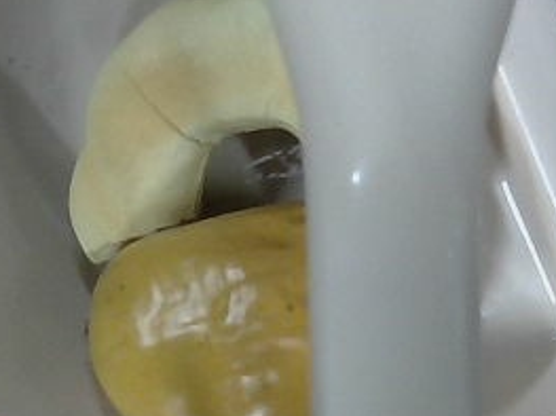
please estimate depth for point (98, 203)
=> About 9.7 inches
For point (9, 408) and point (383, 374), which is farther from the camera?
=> Point (9, 408)
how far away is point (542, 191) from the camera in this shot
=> About 9.5 inches
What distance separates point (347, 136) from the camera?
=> About 5.0 inches
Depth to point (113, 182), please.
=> About 9.6 inches
